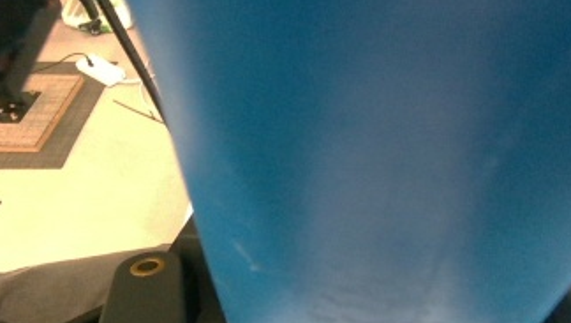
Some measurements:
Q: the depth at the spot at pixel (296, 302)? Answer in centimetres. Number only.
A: 6.3
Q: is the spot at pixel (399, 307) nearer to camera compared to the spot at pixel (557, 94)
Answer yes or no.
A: No.
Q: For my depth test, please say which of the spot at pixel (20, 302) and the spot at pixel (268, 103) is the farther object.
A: spot at pixel (20, 302)
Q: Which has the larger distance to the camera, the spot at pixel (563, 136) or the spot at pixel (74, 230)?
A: spot at pixel (74, 230)
